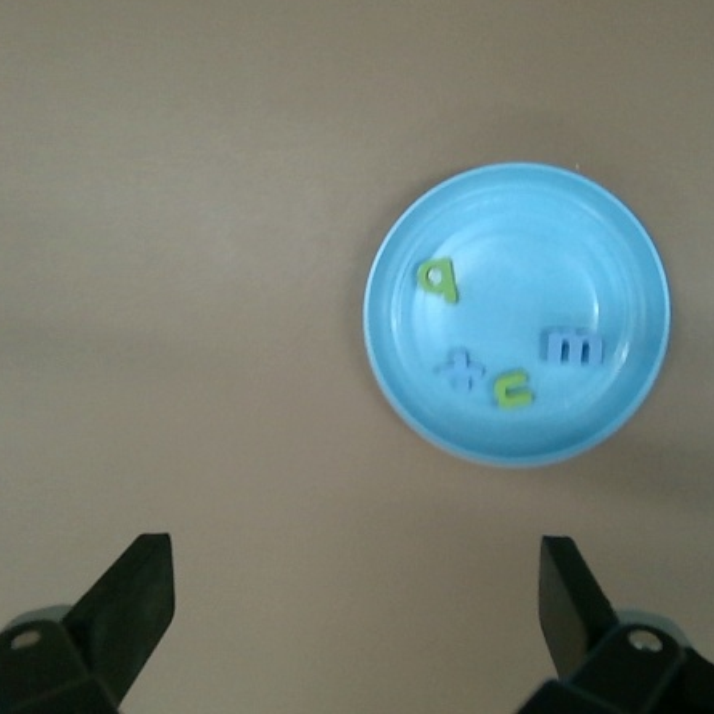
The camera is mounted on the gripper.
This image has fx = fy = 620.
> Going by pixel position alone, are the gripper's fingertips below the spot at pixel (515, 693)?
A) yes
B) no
B
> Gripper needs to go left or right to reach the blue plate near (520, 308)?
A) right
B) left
A
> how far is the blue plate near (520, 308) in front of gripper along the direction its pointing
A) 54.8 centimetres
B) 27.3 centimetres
B
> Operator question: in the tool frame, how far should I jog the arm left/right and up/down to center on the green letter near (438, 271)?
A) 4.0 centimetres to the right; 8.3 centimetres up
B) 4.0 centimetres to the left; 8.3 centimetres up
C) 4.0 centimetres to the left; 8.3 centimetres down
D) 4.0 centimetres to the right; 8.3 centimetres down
A
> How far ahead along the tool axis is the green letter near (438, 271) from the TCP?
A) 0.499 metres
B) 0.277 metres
B
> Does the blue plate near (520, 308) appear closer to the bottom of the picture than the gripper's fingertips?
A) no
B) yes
A
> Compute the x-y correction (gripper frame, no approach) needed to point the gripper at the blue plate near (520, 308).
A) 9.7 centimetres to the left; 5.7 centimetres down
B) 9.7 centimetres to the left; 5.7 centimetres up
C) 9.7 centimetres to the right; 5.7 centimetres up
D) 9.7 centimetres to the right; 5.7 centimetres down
C
